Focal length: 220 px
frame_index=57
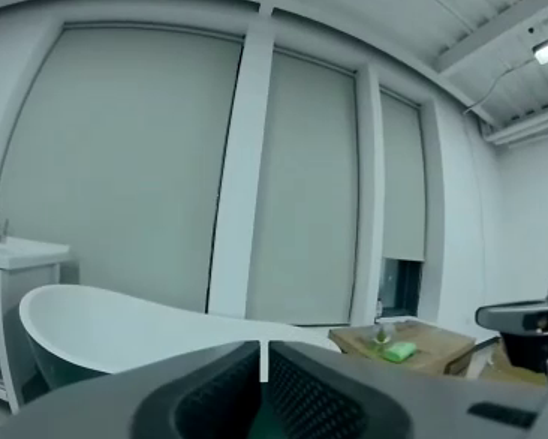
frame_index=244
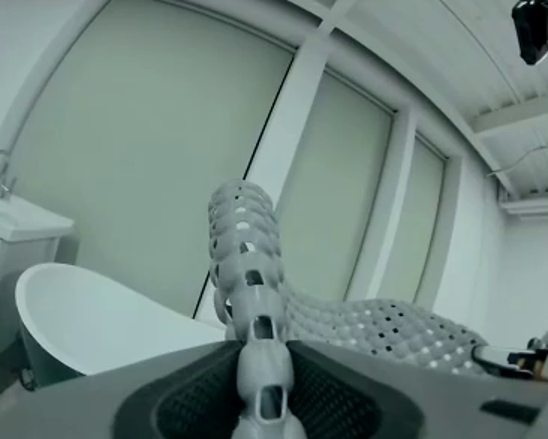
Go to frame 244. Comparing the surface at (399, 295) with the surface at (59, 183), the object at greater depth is the surface at (399, 295).
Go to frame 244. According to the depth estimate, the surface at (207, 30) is 4 feet from the camera.
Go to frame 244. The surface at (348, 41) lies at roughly 5 feet from the camera.
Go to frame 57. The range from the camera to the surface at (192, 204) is 4 feet.
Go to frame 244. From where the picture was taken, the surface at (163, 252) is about 4 feet away.
